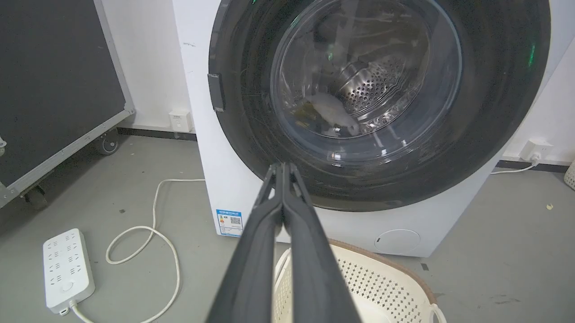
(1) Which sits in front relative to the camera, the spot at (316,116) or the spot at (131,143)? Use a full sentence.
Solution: Measured from the camera, the closer of the spot at (316,116) and the spot at (131,143) is the spot at (316,116).
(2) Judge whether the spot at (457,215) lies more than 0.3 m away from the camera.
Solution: Yes.
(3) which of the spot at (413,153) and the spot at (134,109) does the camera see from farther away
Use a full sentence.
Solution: Looking at the spot at (413,153) and the spot at (134,109), the one further back is the spot at (134,109).
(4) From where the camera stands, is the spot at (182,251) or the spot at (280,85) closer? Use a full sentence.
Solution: Of the spot at (182,251) and the spot at (280,85), the one in front from the camera's view is the spot at (280,85).
